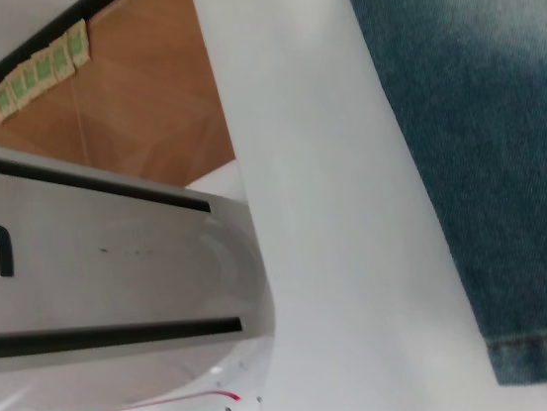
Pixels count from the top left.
The spot at (21, 18) and the spot at (127, 306): which one is nearer to the camera?
the spot at (127, 306)
Measure the spot at (124, 247) to the brown floor at (133, 90), straight line. Measure in cm. No need to be exact.
approx. 91 cm
What is the Euclidean distance between the spot at (21, 18) and the spot at (127, 306)? Measure in cm. No need to be exact.
approx. 122 cm
320 cm — is the brown floor at (133, 90) closer than that to the camera?
yes
whats closer to the camera the spot at (124, 247) or the spot at (327, 349)
the spot at (327, 349)
which of the spot at (5, 70) and the spot at (439, 175) does the camera see from farther away
the spot at (5, 70)
What distance separates the spot at (5, 70) from the spot at (327, 349)? Measure in cm. No need to be exact.
approx. 162 cm
Please report the distance between the lens and the spot at (471, 389). Measure in cm. No need to be exact.
approx. 25 cm
